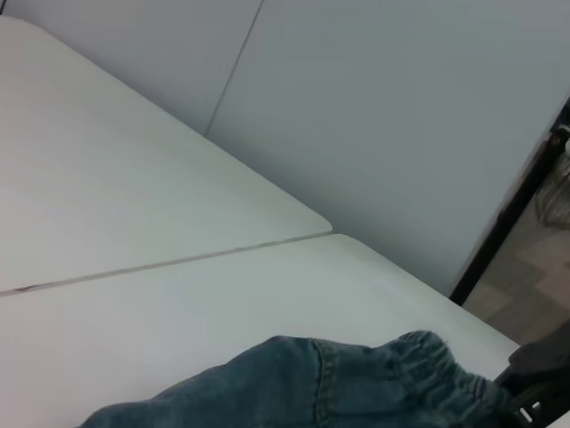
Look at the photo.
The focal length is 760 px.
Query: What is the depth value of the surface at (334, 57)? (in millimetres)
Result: About 892 mm from the camera.
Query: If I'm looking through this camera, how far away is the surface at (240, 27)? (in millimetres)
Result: Depth: 940 mm.
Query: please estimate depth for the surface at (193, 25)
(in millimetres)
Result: It's about 968 mm away.
